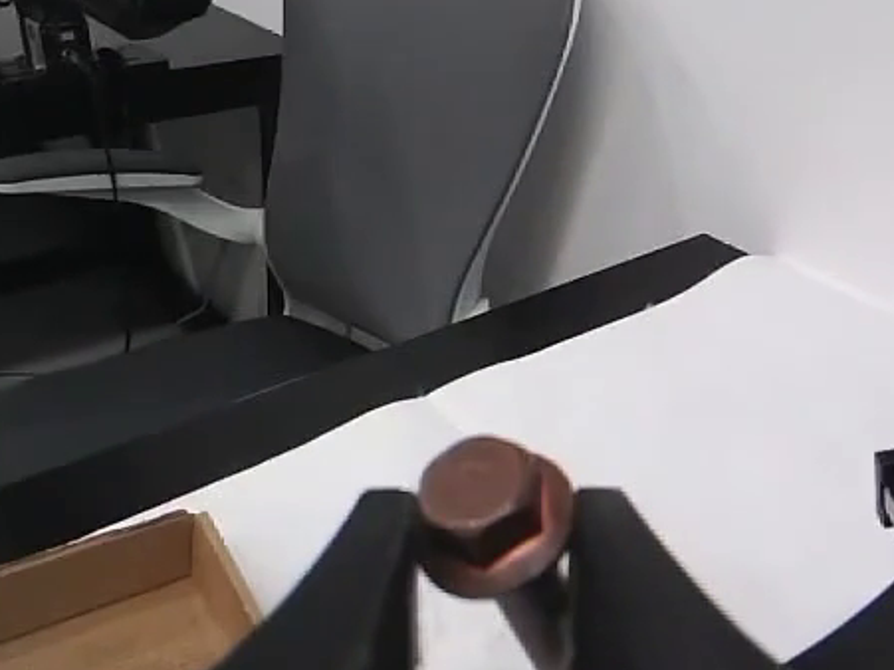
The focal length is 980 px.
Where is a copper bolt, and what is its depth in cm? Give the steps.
Position in the image: (498, 506)
Endpoints: (495, 439), (495, 595)
Size in the image = 595 - 439 = 156 px
True size: about 1.8 cm
Depth = focal length * true size / size in the image = 980 * 1.8 / 156 = 11.3 cm
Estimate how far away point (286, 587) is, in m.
0.517
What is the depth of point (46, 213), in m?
2.447
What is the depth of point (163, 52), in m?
1.399
